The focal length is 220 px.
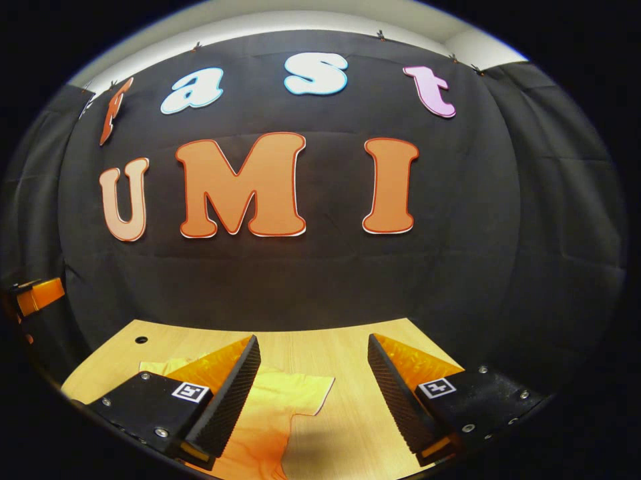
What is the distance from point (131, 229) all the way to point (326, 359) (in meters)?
0.784

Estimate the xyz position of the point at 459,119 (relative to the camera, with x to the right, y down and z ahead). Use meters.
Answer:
(0.511, -0.496, 0.537)

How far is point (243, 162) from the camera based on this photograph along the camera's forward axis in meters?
0.510

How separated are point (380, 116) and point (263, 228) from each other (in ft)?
1.656

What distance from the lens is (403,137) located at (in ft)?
1.779

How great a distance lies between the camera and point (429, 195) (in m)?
0.606

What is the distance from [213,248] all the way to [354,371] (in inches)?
22.00

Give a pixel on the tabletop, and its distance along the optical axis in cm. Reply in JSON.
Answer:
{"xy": [140, 340], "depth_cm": 48.0}

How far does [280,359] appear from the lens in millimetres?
524

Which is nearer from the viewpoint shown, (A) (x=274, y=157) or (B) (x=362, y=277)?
(A) (x=274, y=157)

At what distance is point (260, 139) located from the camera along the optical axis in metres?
0.496

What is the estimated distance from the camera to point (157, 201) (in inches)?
19.82

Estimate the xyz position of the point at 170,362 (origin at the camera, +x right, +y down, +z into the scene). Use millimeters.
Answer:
(-436, 409, 417)

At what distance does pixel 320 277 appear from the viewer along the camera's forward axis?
64.3 cm

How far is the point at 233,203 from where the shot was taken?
53.9 cm

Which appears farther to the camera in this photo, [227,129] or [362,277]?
[362,277]

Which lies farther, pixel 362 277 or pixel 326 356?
pixel 362 277

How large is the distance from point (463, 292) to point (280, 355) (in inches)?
29.54
